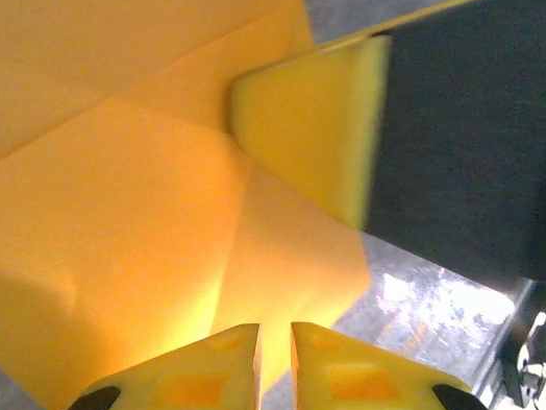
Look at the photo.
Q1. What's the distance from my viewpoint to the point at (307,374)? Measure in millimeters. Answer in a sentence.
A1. The range from the camera to the point at (307,374) is 68 mm.

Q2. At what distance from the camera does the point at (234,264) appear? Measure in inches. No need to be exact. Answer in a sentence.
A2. The camera is separated from the point at (234,264) by 4 in.

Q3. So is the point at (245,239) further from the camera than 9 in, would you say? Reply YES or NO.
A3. NO

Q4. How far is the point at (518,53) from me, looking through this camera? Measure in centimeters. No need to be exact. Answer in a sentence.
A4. The z-distance from the camera to the point at (518,53) is 6 cm.

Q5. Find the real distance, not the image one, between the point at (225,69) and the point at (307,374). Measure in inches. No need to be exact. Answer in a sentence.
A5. Measured in 3D, the distance from the point at (225,69) to the point at (307,374) is 3 in.

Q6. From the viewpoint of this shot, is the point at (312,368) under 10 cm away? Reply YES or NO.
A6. YES

